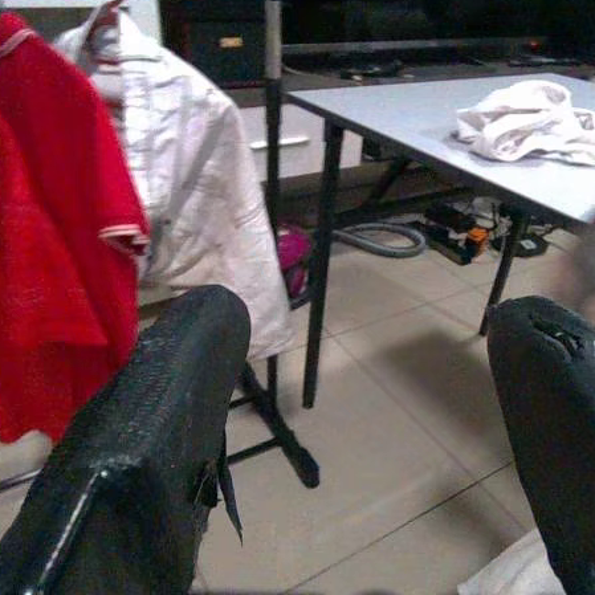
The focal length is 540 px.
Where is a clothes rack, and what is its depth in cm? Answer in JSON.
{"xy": [261, 403], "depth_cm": 114.1}
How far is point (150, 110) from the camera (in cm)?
65.5
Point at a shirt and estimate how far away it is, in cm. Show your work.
Location: (56, 114)
Edges: (40, 198), (122, 157)
Apparent span = √((122 − 40)² + (198 − 157)²) = 92 px
Real span ≈ 10.4 cm
Distance = focal length × real span / apparent span = 540 × 10.4 / 92 = 61.0 cm
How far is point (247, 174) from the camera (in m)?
0.706
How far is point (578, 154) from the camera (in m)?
0.642
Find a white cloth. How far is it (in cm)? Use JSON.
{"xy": [191, 164], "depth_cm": 69.7}
